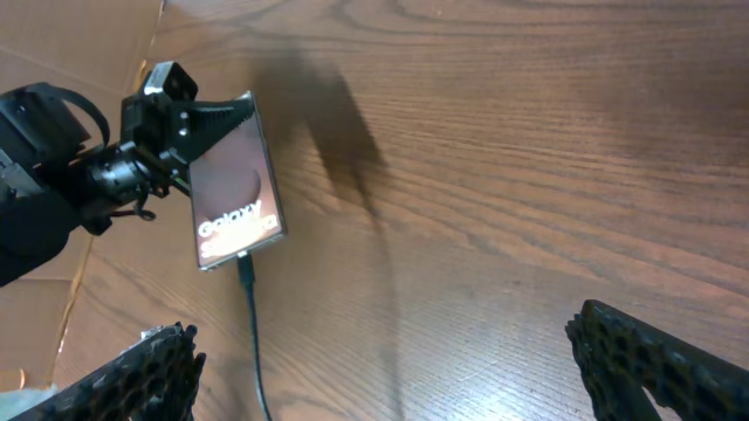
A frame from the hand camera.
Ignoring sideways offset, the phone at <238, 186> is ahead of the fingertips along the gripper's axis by 219 mm.
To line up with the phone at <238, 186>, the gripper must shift left.
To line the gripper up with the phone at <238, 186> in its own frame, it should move 111 mm left and 42 mm down.
